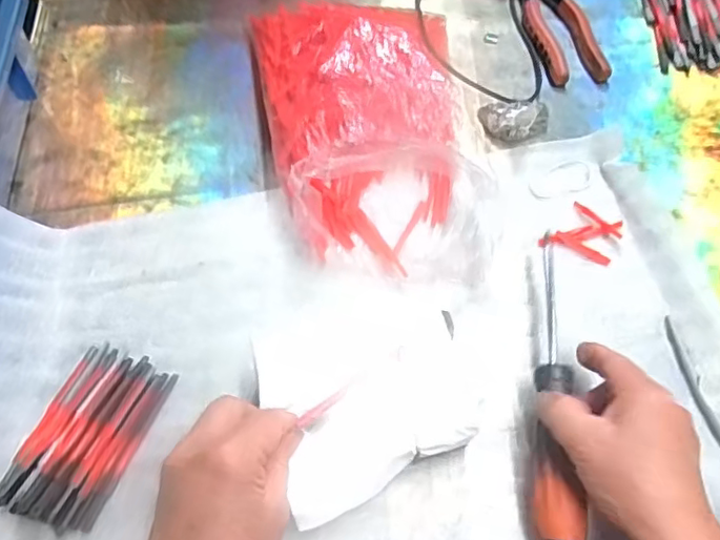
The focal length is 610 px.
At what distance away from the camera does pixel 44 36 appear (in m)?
0.559

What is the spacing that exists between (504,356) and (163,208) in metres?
0.278

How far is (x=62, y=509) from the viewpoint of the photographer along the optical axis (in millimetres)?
356

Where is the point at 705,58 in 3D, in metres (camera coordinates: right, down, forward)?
(0.319, -0.195, 0.567)

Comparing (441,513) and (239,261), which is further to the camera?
(239,261)

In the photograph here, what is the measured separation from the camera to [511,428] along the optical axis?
0.397 meters

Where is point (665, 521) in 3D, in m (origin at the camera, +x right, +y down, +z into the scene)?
(0.147, 0.121, 0.295)

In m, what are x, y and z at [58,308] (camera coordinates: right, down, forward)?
(-0.213, 0.027, 0.432)

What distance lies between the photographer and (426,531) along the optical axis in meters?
0.362

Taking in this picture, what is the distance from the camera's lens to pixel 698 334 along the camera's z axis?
0.429m

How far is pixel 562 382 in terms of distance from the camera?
377mm

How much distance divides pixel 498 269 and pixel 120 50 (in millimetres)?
392

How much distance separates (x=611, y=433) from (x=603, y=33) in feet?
1.401

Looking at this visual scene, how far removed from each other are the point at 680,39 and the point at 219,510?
570mm

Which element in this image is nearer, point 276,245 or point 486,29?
point 276,245

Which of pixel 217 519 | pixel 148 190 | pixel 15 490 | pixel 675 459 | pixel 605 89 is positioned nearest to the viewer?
pixel 217 519

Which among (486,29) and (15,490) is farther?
(486,29)

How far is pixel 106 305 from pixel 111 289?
0.012 metres

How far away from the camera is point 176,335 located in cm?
42.4

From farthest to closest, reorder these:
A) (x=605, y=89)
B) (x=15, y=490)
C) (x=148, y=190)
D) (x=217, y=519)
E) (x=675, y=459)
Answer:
(x=605, y=89), (x=148, y=190), (x=15, y=490), (x=675, y=459), (x=217, y=519)

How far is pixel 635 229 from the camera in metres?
0.470

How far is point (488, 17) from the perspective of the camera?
23.29 inches

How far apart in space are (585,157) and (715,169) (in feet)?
0.351
